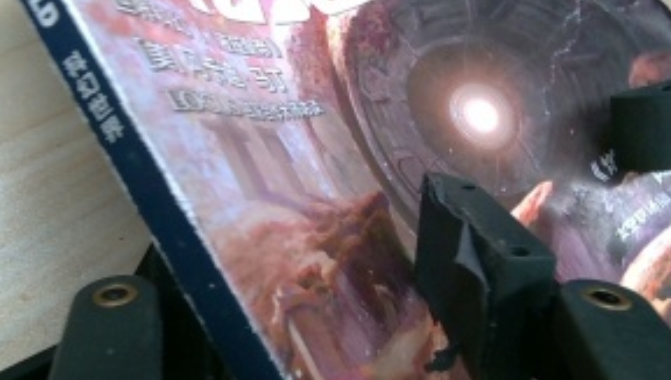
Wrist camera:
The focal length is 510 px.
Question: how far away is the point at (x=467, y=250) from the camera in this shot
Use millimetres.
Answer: 82 mm.

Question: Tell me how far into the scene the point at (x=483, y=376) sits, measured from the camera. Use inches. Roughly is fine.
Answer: 3 in.

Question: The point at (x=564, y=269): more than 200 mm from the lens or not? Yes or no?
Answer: No.

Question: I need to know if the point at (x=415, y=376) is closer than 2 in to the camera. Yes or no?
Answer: No.

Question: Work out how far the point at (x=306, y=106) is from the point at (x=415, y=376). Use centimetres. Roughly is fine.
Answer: 6 cm.

